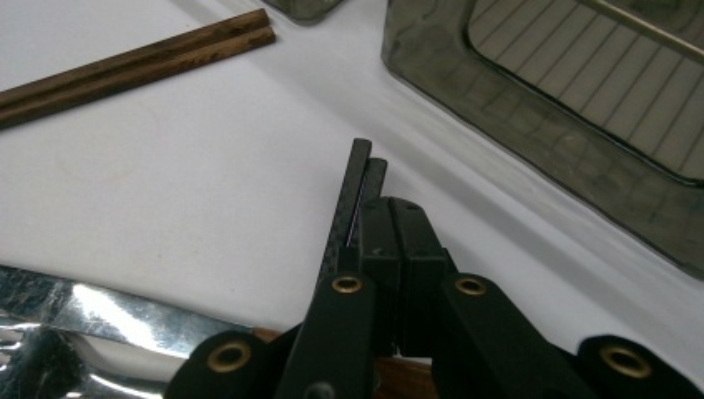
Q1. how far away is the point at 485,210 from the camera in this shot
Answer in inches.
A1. about 5.2 in

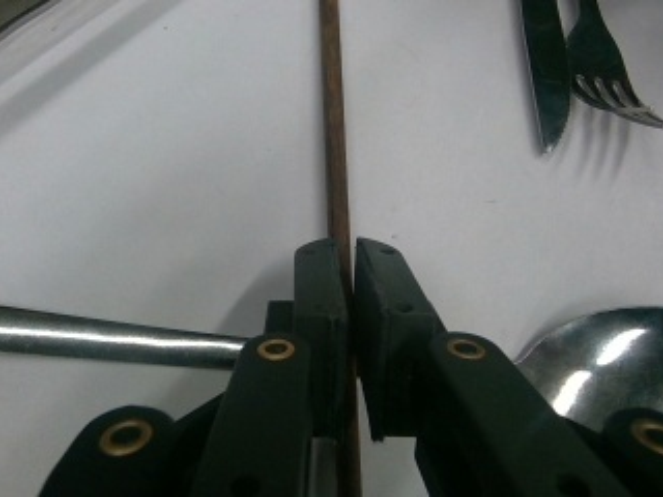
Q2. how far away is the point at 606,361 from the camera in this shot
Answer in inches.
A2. about 4.1 in

